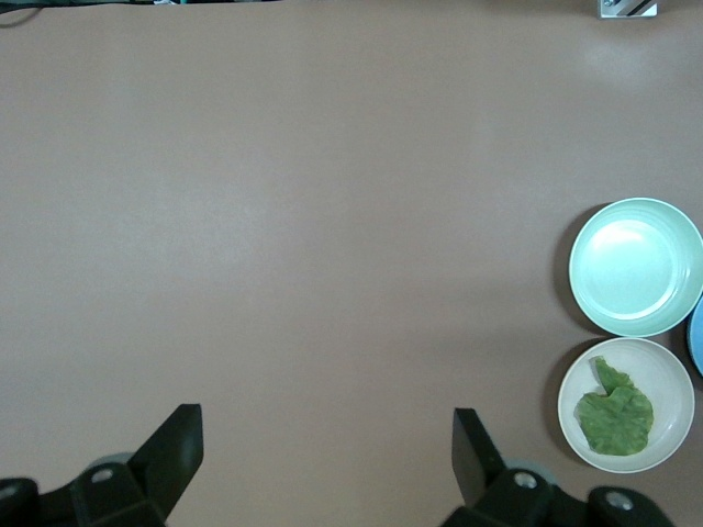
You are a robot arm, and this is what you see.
Report the depth value at the mint-green plate. Round it.
24 inches
How far does the mint-green plate near (x=637, y=267) sit from the lettuce near (x=615, y=412)? Round it.
8 inches
Exceeds 8 inches in width: the lettuce?
No
The lettuce — depth? Round it.
24 inches
